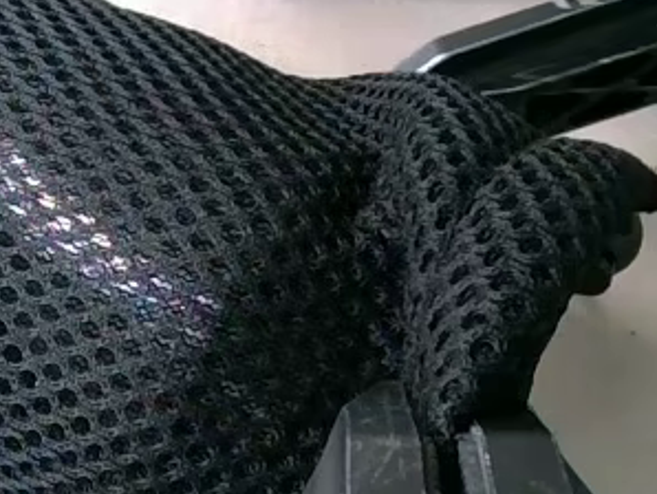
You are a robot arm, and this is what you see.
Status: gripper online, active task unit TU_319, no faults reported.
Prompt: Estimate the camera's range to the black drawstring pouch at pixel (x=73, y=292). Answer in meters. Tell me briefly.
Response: Looks like 0.108 m.

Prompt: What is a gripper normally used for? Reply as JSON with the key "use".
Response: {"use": "grasping and holding objects"}

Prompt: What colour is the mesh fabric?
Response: Black

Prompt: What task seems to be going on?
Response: Gripping or handling a mesh bag

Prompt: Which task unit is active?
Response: The active task unit is TU_319.

